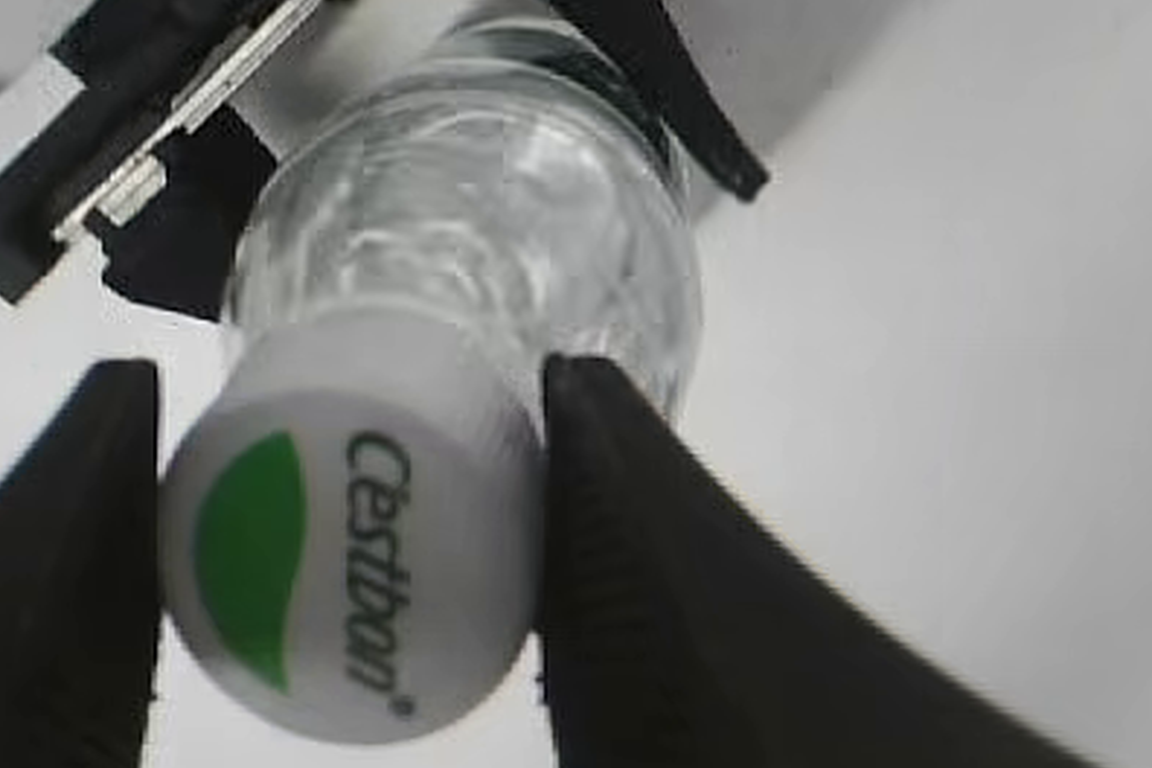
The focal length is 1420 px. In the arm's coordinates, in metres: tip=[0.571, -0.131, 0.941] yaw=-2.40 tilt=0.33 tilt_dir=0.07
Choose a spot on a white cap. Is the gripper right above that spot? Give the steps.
White cap: at (350, 577)
Going straight down, the gripper lands at: (356, 475)
Error right in the image ≈ 0.003 m
Error up in the image ≈ 0.000 m
Image right, in the arm's axes = (cos(yaw), sin(yaw)) = (cos(-2.40), sin(-2.40)) = (-0.737, -0.675)
Image up, in the arm's axes = (-sin(yaw), cos(yaw)) = (0.675, -0.737)
Move = error right · image right + error up · image up = 0.003 · (-0.737, -0.675) + 0.000 · (0.675, -0.737) = (-0.002, -0.002) m
New position = tip + move = (0.571, -0.131) + (-0.002, -0.002) = (0.569, -0.133) m
Distance to move = √((-0.002)² + (-0.002)²) = 0.003 m
Lined up (within 0.02 m)? 0.003 < 0.02, so yes
